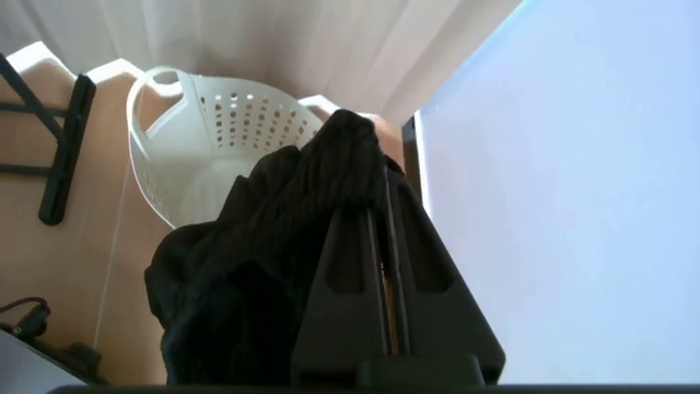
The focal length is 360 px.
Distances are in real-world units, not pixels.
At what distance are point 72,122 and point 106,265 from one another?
38.1 cm

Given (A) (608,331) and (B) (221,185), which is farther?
(B) (221,185)

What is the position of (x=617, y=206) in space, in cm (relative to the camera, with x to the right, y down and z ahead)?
(42.8, 1.5, 56.6)

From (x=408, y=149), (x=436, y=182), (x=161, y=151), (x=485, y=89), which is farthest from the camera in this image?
(x=408, y=149)

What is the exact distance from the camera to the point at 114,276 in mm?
842

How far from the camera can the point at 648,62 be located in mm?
542

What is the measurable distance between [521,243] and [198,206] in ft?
2.579

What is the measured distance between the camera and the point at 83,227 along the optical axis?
0.856 m

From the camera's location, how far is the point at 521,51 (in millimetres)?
787

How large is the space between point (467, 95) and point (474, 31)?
6.35 inches

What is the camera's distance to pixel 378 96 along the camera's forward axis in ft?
3.776

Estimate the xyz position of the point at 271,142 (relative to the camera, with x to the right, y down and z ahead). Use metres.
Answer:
(-0.205, -0.144, 0.950)

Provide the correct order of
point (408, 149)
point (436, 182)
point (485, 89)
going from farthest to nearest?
point (408, 149)
point (436, 182)
point (485, 89)

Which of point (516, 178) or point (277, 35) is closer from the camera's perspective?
point (516, 178)

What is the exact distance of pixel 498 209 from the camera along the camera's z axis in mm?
815

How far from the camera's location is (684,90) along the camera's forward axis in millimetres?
496

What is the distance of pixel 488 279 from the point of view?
82.1 cm

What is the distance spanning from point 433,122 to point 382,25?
354 mm

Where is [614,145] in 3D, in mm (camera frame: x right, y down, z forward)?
(433, -85, 580)

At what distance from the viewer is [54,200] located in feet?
2.710

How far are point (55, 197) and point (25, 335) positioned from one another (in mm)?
375

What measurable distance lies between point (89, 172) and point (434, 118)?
964 millimetres
